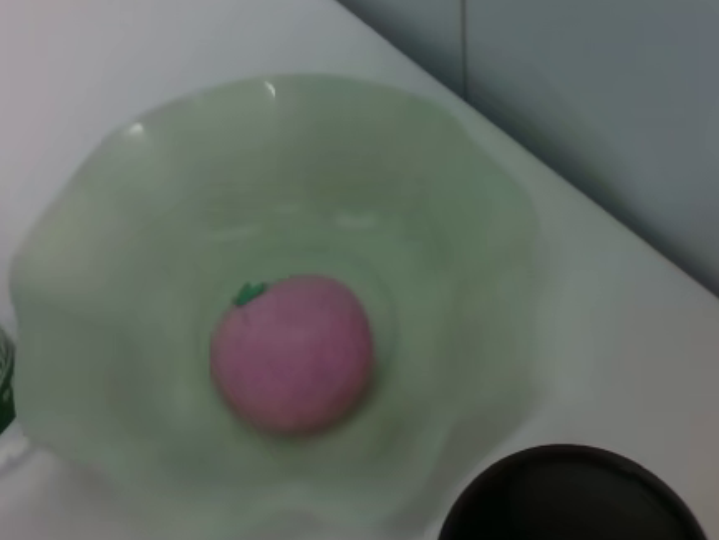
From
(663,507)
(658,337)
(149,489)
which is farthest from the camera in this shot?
(658,337)

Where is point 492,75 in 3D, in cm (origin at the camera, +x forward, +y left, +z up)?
(50.9, -6.8, 10.0)

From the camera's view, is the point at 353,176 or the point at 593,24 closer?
the point at 593,24

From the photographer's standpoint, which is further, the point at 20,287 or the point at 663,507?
the point at 20,287

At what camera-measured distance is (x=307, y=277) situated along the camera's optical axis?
413 mm

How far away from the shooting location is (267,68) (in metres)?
0.548

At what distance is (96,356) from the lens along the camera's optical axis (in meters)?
0.427

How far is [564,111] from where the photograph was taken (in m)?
0.476

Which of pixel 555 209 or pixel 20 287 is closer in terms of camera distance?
pixel 20 287

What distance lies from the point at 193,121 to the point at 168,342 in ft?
0.328

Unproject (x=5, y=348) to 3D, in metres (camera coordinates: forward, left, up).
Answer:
(0.406, 0.137, -0.030)

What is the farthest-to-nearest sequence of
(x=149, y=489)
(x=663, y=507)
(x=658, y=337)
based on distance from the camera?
(x=658, y=337), (x=149, y=489), (x=663, y=507)

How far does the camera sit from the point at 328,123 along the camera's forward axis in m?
0.470

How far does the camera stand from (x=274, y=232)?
48.2 cm

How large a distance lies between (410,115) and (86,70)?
0.662 feet

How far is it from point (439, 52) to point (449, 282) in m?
0.155

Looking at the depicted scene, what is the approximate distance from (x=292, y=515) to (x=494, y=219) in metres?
0.149

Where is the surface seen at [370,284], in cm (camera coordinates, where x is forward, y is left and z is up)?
(46.7, -0.5, -0.7)

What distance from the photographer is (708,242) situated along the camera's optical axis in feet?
1.459

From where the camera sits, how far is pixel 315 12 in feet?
1.862

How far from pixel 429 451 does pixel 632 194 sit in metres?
0.177

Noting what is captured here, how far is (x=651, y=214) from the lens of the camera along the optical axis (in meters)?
0.468

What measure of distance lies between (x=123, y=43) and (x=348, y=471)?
28.5cm
